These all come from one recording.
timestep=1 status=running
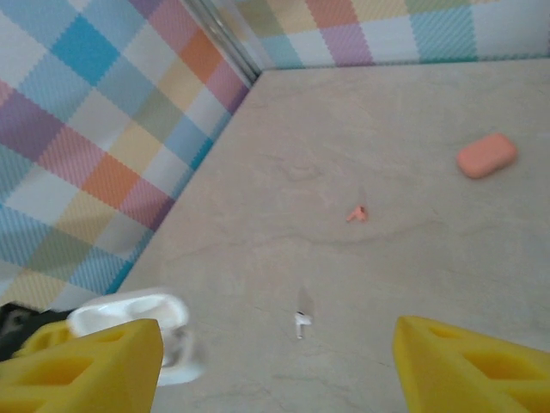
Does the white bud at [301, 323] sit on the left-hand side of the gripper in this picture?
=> no
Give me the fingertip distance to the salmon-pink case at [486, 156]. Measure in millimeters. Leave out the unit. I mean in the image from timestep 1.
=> 415
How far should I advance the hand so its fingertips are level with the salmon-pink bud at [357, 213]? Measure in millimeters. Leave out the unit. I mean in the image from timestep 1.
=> 350
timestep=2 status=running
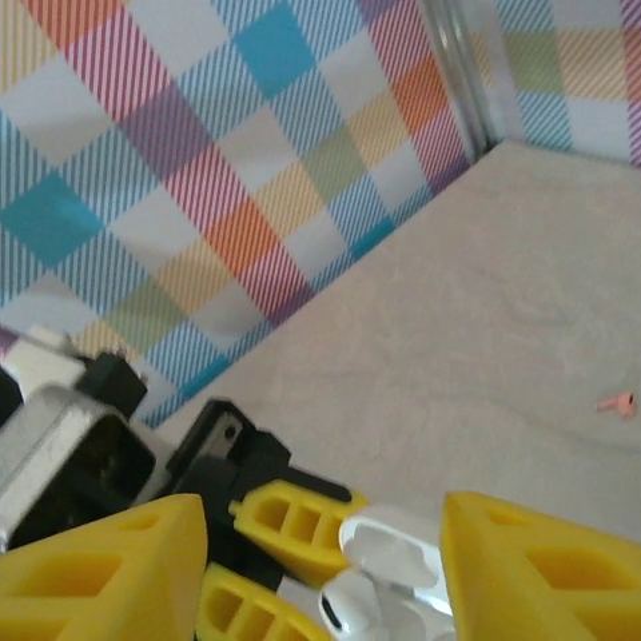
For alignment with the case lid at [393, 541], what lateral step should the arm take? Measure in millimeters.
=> right 20
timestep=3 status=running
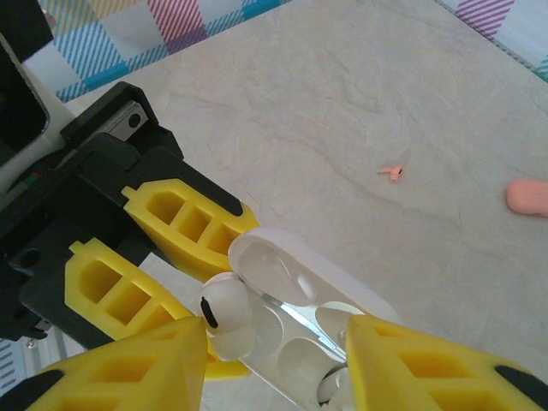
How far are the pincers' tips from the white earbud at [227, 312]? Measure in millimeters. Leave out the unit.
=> 14
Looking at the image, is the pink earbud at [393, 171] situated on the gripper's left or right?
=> right
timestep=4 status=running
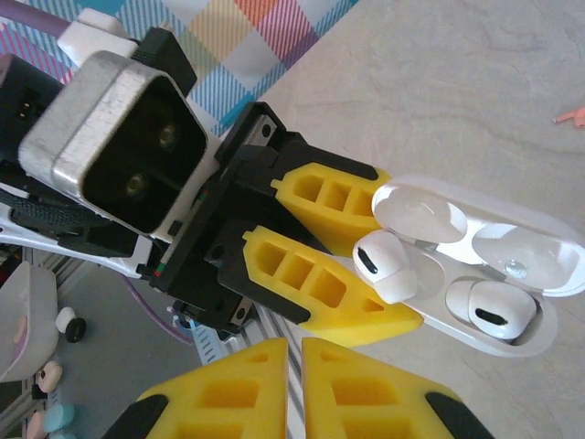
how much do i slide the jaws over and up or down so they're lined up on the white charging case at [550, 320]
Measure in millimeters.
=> right 71 / up 4
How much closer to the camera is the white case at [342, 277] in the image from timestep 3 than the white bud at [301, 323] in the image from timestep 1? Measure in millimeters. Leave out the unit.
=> 347
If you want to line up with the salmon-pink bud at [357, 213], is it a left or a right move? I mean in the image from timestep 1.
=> right
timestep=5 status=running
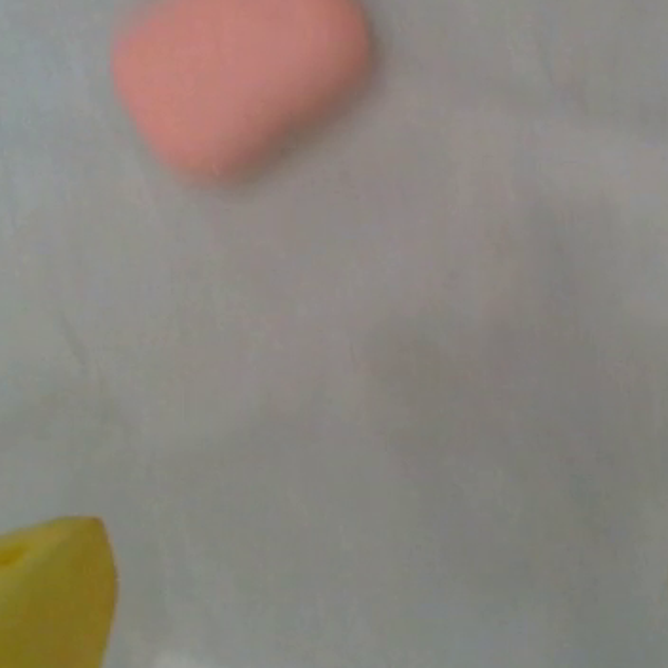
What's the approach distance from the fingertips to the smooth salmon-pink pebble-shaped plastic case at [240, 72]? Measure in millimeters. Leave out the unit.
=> 104
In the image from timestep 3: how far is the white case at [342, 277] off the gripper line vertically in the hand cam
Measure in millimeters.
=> up 15
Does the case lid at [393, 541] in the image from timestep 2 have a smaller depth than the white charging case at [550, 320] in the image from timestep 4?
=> no
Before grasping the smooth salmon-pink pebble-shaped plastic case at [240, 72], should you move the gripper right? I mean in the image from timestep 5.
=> no
